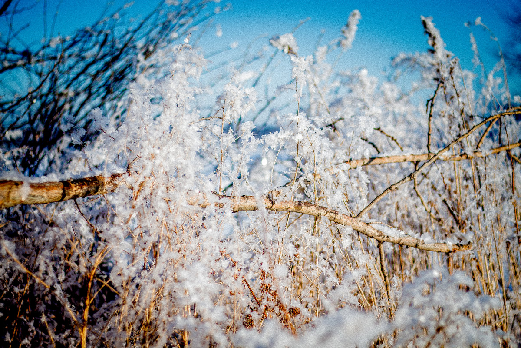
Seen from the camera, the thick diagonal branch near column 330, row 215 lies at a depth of 0.433 m.
